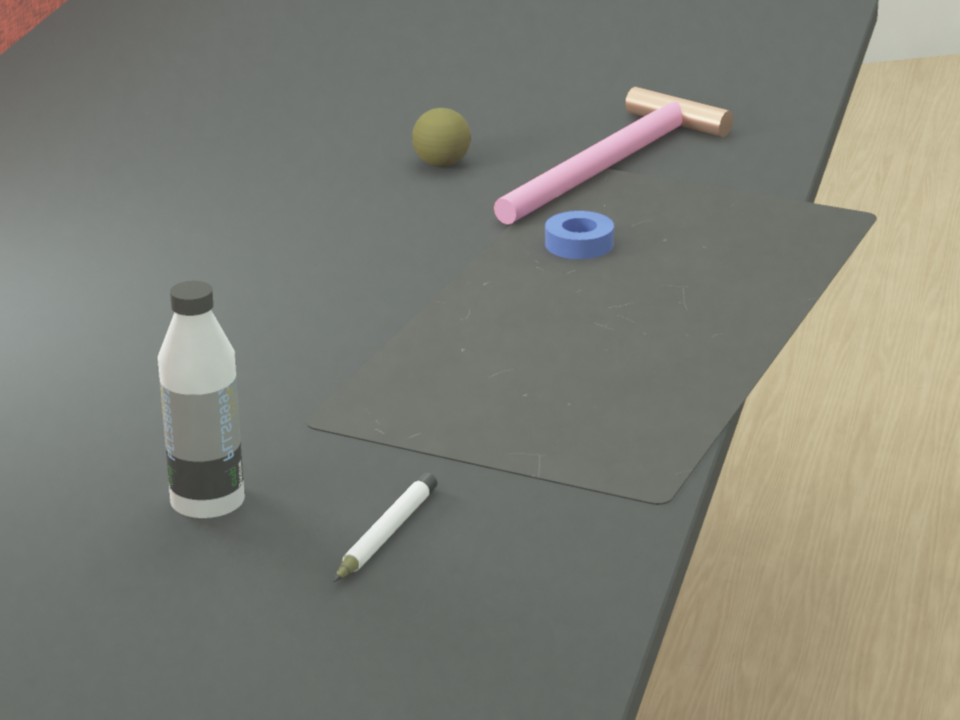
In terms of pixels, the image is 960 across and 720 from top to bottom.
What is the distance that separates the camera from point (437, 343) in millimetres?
1977

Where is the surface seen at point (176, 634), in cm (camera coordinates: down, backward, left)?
(18.6, -161.0, 20.5)

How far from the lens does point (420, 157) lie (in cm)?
229.3

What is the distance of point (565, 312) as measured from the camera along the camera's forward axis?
6.640 feet

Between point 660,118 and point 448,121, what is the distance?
0.22 m

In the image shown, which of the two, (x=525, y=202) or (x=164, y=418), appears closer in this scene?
(x=164, y=418)

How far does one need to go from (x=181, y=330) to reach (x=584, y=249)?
530mm

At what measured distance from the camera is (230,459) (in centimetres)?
173.0

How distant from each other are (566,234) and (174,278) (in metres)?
0.35

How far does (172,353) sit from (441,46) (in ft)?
3.23

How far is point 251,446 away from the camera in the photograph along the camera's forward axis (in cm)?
183.3

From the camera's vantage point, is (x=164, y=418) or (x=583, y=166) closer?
(x=164, y=418)

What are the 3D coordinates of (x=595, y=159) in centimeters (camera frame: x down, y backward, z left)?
(-19.0, -226.0, -11.0)

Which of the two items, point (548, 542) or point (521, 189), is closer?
point (548, 542)

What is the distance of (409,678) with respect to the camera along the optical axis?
1.56 metres

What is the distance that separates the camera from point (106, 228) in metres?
2.19

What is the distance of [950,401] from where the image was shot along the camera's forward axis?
340.1cm
